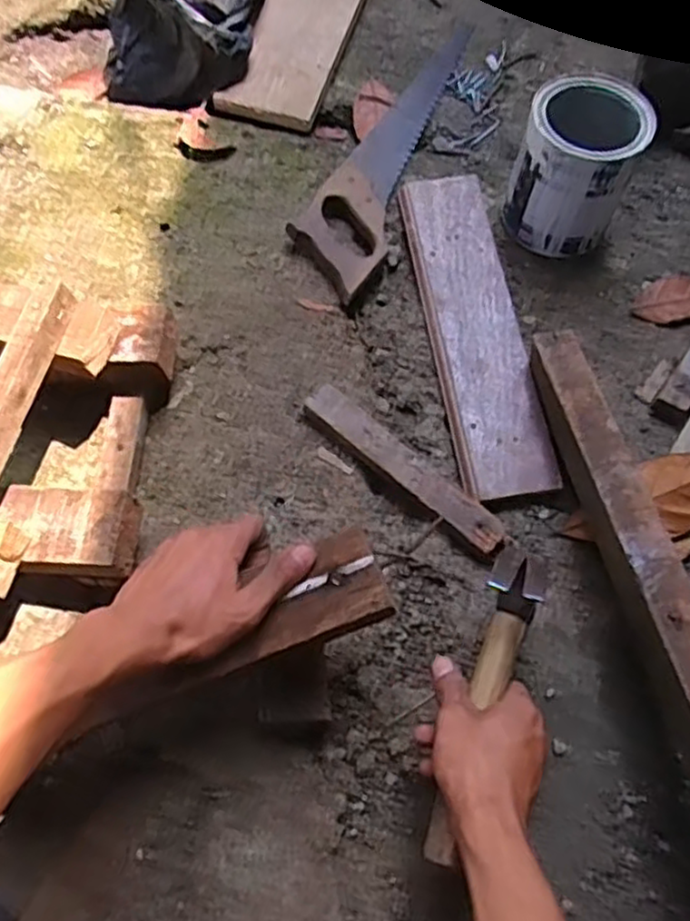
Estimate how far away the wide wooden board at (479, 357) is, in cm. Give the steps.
Edges: (428, 179), (516, 497)
True size ≈ 31.8 cm
Size in pixels = √((516 − 428)² + (497 − 179)²) = 330 px
Focal length ≈ 730 px
Depth = focal length × true size / size in pixels = 730 × 31.8 / 330 = 70.3 cm
